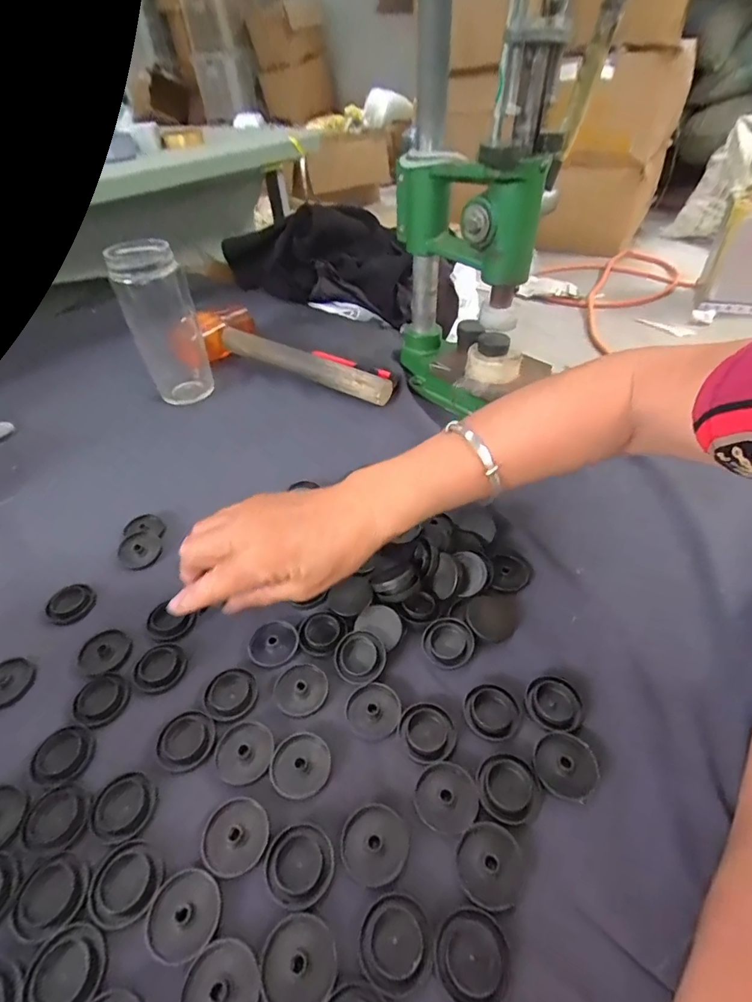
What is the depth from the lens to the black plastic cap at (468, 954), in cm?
20.2
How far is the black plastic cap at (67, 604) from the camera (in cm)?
34.4
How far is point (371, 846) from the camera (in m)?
0.231
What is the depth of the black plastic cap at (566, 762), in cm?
25.5
